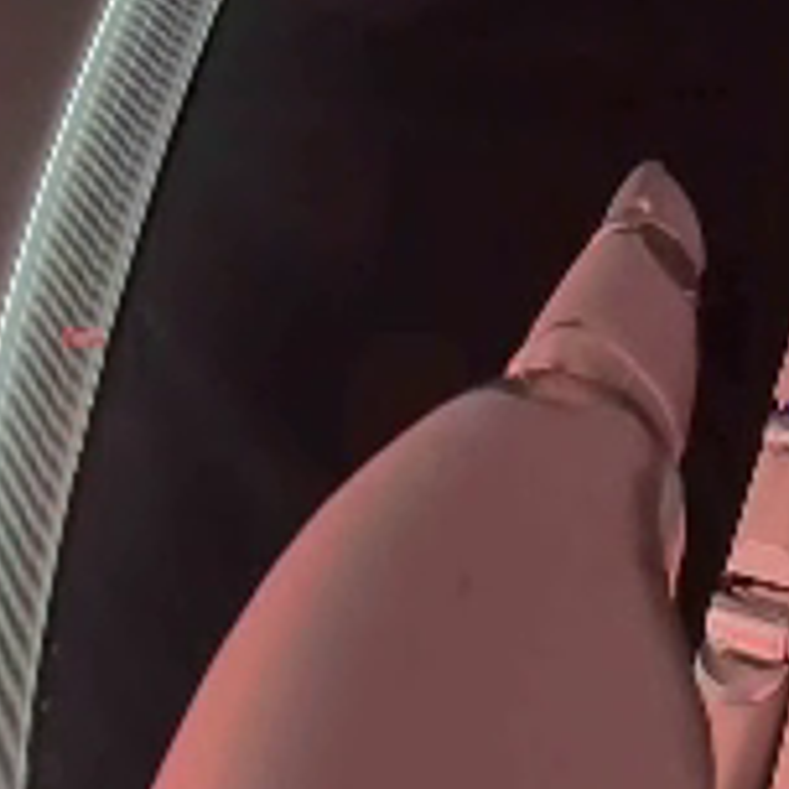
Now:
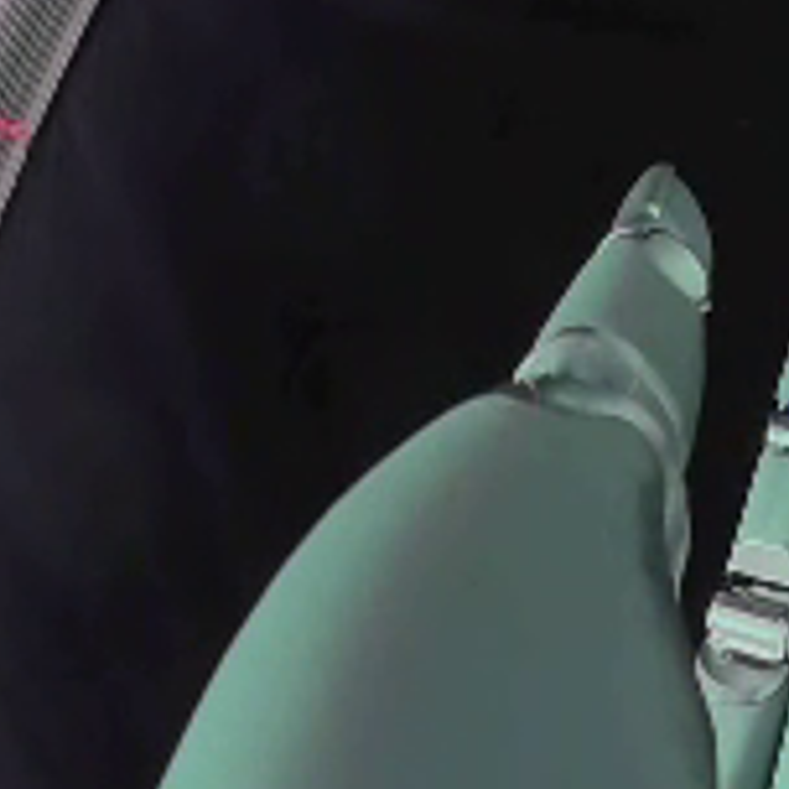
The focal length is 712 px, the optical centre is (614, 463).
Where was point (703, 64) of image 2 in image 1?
[752, 124]
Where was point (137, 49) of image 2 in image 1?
[193, 237]
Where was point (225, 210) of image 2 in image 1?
[304, 379]
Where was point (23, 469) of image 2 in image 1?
[143, 664]
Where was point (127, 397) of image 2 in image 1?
[235, 579]
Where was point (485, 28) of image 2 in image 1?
[529, 142]
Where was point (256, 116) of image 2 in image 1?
[320, 280]
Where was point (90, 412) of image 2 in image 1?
[201, 599]
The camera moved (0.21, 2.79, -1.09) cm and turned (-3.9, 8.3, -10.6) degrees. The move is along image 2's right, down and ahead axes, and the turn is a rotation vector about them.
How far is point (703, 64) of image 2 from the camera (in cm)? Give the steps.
Match in image 1: (752, 124)
Lens distortion: too large to triangulate
Estimated depth ≈ 61.8 cm
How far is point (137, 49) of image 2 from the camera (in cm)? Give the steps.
Match in image 1: (193, 237)
Lens distortion: too large to triangulate
Estimated depth ≈ 87.9 cm
